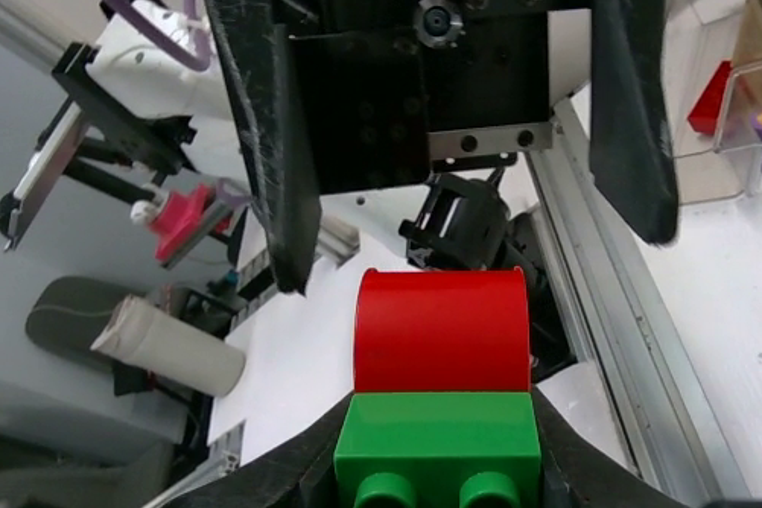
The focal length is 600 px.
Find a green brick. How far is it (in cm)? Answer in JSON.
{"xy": [437, 498], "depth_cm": 9.2}
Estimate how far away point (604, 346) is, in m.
0.497
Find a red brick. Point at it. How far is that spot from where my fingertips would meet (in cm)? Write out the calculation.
Where the fingertips would meet: pixel (449, 395), depth ≈ 14.9 cm
Red brick: pixel (440, 332), depth ≈ 10.7 cm
Ahead = object depth - fingertip depth = 10.7 - 14.9 = -4.2 cm
Right of the fingertips ≈ 0.0 cm
Down from the fingertips ≈ -1.7 cm
Distance = √(ahead² + right² + down²) = √((-4.2)² + 0.0² + (-1.7)²) = 4.5 cm
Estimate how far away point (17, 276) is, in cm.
238.9
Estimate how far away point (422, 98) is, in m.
0.194
